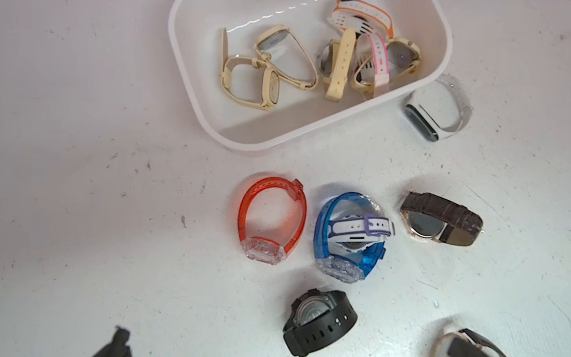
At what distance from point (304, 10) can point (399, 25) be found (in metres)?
0.10

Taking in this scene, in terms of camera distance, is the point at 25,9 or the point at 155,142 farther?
the point at 25,9

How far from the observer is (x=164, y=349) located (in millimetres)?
300

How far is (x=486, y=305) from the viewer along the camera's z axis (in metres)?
0.32

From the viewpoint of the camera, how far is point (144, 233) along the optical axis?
1.046 ft

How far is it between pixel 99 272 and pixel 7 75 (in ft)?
0.71

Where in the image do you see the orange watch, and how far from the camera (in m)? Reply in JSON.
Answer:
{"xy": [270, 215], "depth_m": 0.328}

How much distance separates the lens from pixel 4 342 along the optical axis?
0.967 ft

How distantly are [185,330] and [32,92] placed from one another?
27.2 centimetres

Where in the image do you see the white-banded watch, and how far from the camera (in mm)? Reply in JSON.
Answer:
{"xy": [435, 112], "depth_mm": 359}

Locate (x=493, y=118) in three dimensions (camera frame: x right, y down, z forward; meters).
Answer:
(0.225, -0.062, 0.361)

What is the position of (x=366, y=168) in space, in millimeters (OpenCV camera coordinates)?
(83, -10, 343)

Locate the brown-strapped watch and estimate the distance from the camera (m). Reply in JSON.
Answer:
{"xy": [440, 221], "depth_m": 0.290}

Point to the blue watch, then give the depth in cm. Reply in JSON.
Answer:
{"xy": [351, 236], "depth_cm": 30.3}

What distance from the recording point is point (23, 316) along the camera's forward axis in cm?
30.0

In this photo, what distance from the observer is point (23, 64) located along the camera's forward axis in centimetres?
34.7

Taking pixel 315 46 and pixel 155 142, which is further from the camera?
pixel 315 46

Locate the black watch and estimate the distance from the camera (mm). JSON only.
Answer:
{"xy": [319, 322], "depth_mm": 256}

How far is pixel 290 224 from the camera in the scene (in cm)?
32.7

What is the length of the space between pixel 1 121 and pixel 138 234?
6.99 inches

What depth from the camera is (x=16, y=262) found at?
30.8 cm
